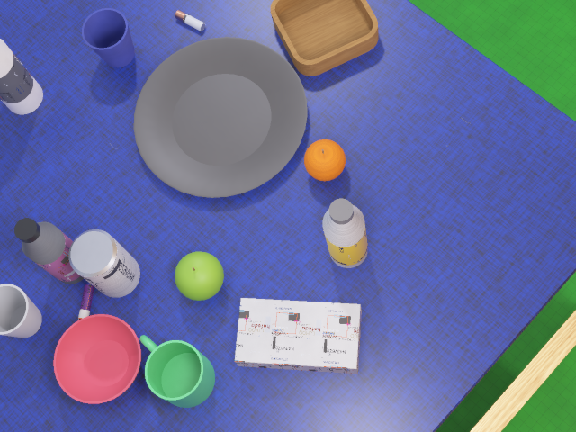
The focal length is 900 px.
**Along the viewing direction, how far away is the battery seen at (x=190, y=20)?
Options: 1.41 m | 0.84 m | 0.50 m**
1.41 m

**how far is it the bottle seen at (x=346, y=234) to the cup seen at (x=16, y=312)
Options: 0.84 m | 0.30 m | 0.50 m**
0.50 m

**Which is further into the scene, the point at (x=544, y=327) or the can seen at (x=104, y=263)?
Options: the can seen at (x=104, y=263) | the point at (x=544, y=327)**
the point at (x=544, y=327)

